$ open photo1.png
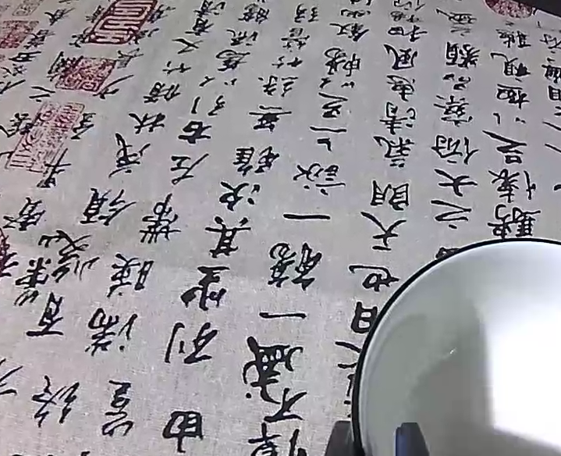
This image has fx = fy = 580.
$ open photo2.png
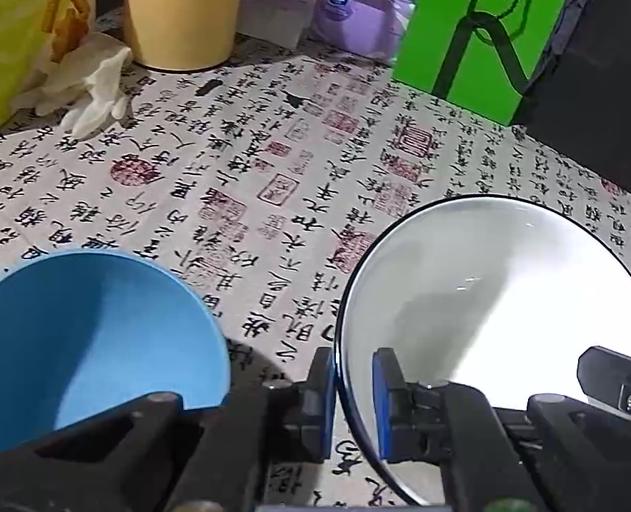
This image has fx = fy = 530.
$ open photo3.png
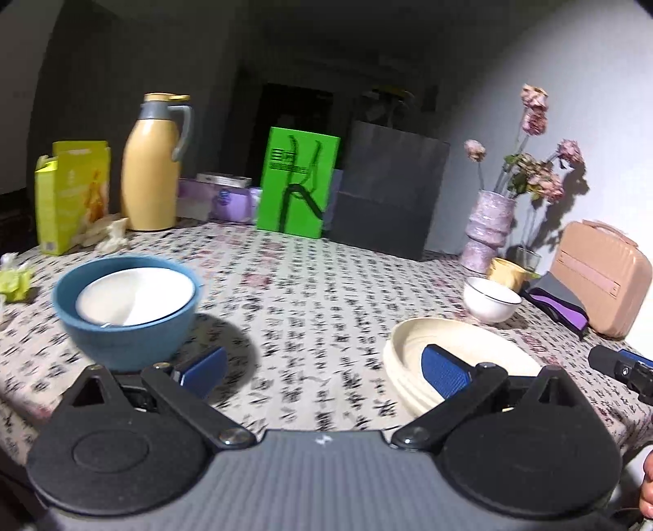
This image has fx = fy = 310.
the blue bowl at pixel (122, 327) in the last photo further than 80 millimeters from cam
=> Yes.
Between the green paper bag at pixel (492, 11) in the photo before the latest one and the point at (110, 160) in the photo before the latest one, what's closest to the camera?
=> The point at (110, 160) in the photo before the latest one.
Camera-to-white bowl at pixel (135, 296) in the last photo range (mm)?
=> About 283 millimeters.
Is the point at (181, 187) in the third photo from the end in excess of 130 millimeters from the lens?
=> Yes.
